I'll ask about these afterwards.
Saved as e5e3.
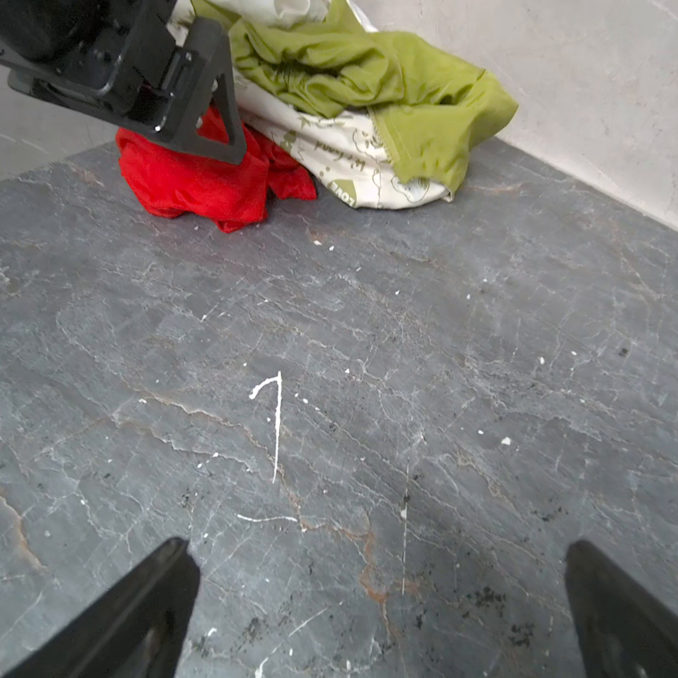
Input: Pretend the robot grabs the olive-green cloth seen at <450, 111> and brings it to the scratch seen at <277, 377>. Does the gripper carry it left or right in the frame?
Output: left
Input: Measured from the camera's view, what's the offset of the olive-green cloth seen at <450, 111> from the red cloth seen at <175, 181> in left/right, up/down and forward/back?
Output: 22.2 cm to the right / 5.7 cm up / 0.5 cm forward
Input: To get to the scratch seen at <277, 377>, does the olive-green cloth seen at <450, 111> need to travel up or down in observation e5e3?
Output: down
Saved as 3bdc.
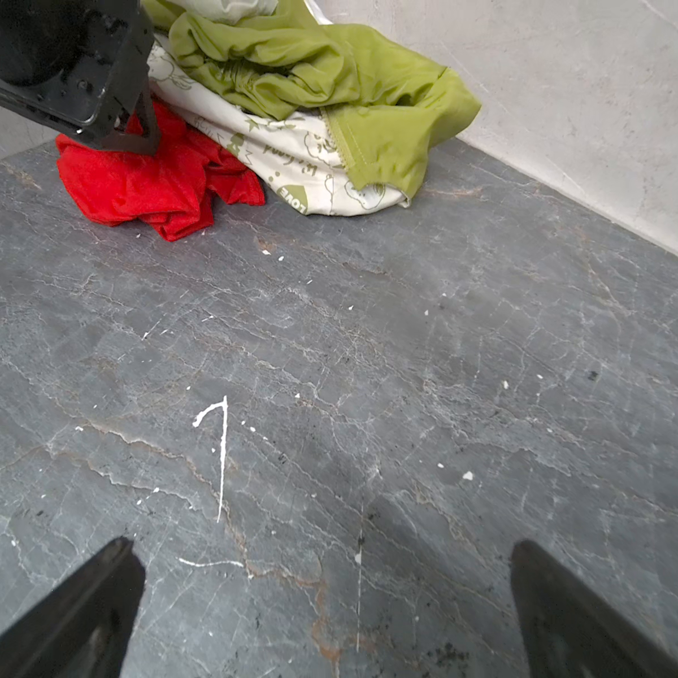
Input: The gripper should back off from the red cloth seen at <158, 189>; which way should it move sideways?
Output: right
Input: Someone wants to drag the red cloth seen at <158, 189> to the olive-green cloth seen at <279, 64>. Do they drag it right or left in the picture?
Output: right
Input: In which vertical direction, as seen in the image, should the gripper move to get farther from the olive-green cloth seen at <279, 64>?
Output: down
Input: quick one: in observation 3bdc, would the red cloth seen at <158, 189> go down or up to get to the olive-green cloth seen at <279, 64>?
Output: up
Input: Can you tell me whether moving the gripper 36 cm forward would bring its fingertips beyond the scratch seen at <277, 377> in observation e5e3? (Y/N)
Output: Y
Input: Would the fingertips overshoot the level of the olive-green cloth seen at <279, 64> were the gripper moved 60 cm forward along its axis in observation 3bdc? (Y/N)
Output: Y
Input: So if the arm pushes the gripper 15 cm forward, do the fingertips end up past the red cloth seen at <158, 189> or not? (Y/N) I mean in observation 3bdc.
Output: N
